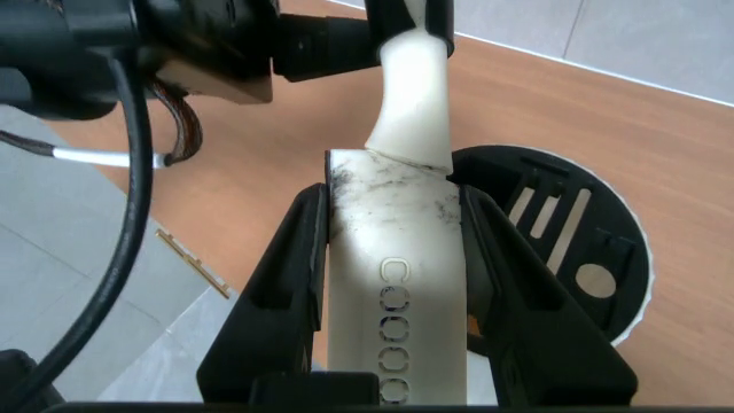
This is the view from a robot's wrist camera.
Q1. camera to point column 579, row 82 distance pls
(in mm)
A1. 592

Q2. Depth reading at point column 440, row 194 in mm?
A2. 126

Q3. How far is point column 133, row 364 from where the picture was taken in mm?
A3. 1224

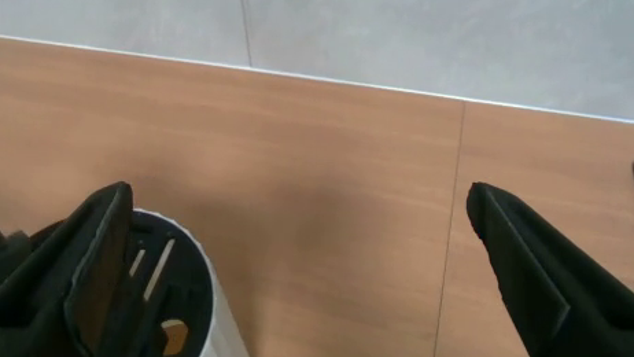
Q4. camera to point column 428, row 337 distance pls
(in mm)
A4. 427

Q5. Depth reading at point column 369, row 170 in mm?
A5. 571

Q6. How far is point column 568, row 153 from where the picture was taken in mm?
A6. 592

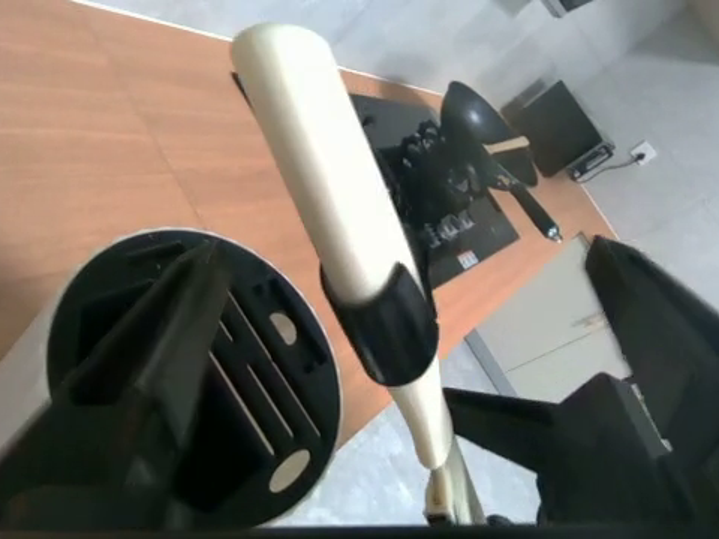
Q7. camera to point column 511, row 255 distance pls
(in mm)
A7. 1149

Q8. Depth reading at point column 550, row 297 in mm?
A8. 2005

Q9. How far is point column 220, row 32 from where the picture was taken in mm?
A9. 726

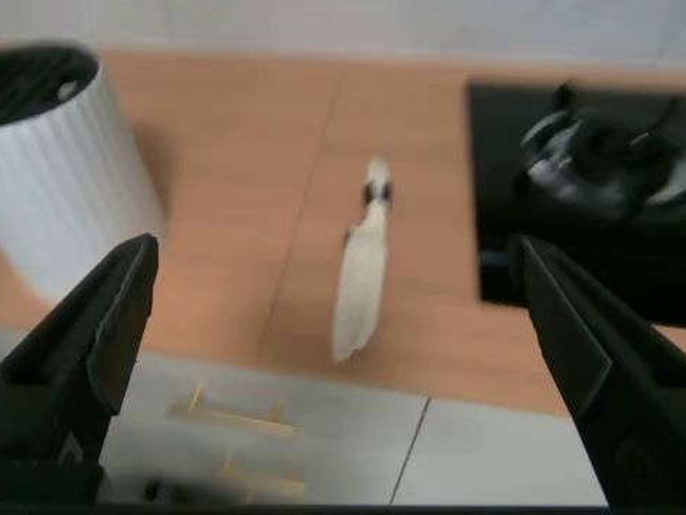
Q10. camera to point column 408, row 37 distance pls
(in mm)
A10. 784

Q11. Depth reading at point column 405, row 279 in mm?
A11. 458

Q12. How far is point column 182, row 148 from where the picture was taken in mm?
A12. 592

